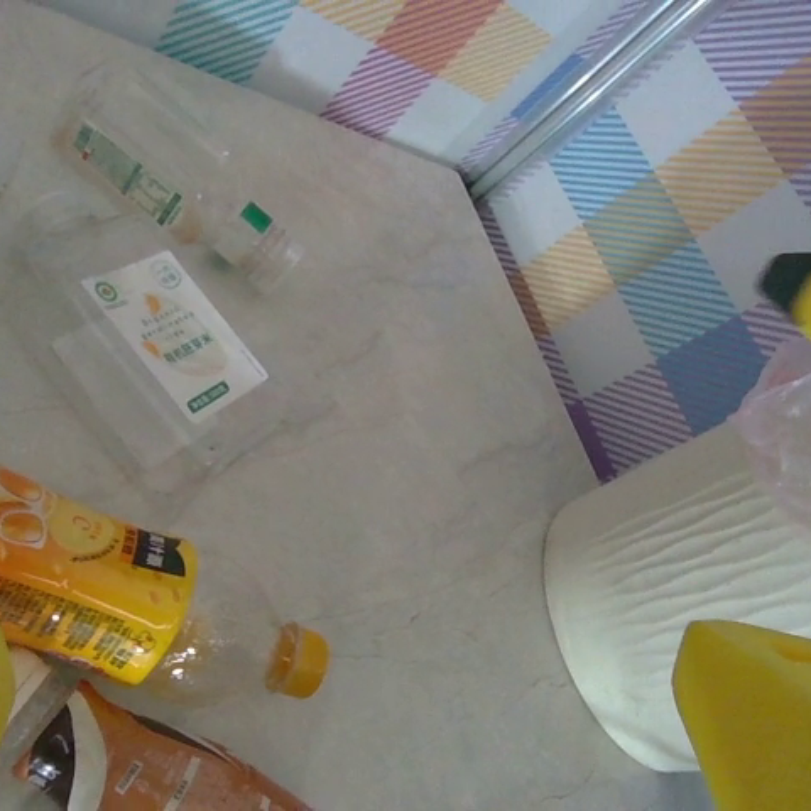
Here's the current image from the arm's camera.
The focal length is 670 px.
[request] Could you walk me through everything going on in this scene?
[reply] Several clear plastic containers lie on a pale marbled surface, including one with a white label, one with small green labels and one with a bright orange and yellow wrapper. A ridged white bin with thin plastic at its rim stands to the right, and a colourful checked pattern covers the background. Yellow gripper parts poke in at the edges, and a brownish-orange package or bottle is partly visible at the bottom.
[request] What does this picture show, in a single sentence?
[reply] It shows empty-looking plastic bottles and other packaging lying on a marbled surface beside a white bin, seen from a gripper's camera.
[request] Determine the displacement, expressed in the gripper frame, that brings the fingertips to the point located at (142, 769). Measure in centimetres.
[reply] 7.0 cm to the left, 14.7 cm down and 8.7 cm forward.
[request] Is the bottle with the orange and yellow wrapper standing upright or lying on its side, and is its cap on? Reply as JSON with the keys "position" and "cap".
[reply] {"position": "lying on its side", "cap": "on"}
[request] you're the gripper. is the orange cap located at (294, 659) less than 52 cm from your fingertips?
[reply] Yes
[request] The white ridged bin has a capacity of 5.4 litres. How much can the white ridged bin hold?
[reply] 5.4 litres
